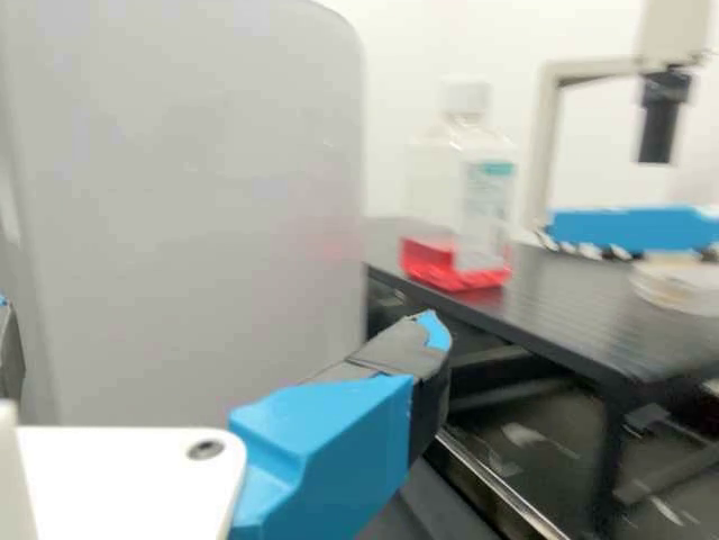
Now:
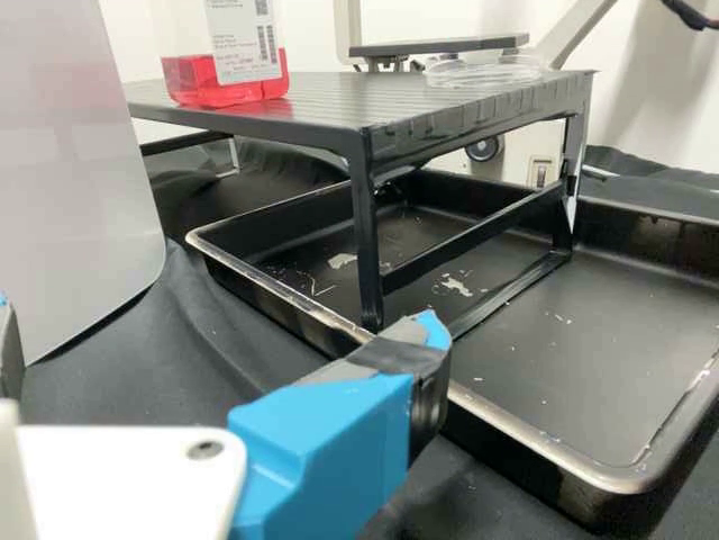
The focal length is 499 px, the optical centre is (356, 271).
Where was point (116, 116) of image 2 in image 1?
[354, 278]
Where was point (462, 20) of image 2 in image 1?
[643, 195]
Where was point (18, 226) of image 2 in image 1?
[273, 366]
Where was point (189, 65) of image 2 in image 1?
[430, 251]
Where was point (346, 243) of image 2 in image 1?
[522, 412]
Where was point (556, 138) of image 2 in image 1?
out of view
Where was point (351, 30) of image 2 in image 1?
[540, 203]
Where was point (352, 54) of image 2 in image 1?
[541, 226]
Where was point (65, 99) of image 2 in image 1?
[327, 266]
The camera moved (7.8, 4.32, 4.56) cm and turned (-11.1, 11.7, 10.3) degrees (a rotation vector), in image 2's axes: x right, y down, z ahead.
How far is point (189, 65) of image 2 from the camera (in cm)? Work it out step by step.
In image 1: (430, 251)
Lens distortion: small
Corrected for the turn = (430, 251) rotated by (11.1, -11.7, -10.3) degrees = (315, 149)
Parallax in x = 315 - 189 = 126 px
Pixels from centre = 315 - 356 = -41 px
Depth = (focal length · move right - pixels from centre · move ahead) / parallax = (499 · 7.8 - (-41) · 4.56) / 126 = (3892.2 - (-186.96)) / 126 = 4079.16 / 126 = 32.4 cm
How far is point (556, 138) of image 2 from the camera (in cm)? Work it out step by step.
In image 1: out of view, so can't triangulate
Depth ≈ 52.1 cm
